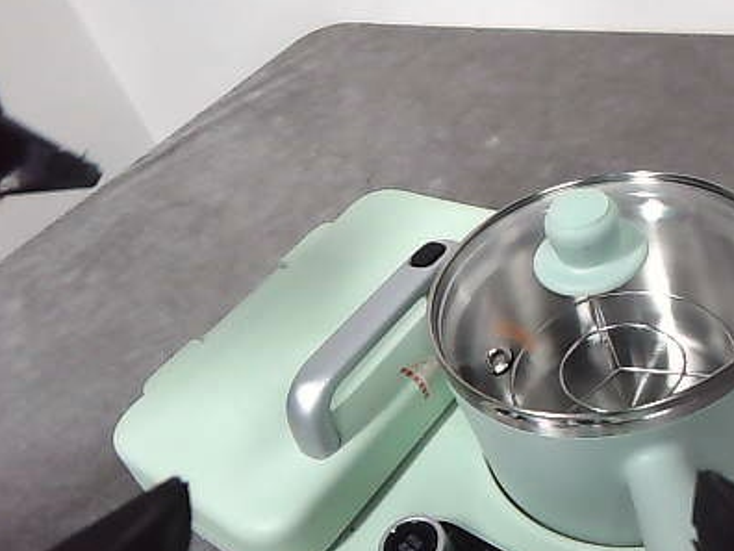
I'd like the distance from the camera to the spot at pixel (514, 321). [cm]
37.6
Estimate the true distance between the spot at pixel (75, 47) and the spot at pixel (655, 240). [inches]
56.2
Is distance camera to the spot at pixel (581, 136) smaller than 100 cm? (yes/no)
yes
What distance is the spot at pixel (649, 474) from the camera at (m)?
0.310
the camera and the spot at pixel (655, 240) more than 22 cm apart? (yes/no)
yes
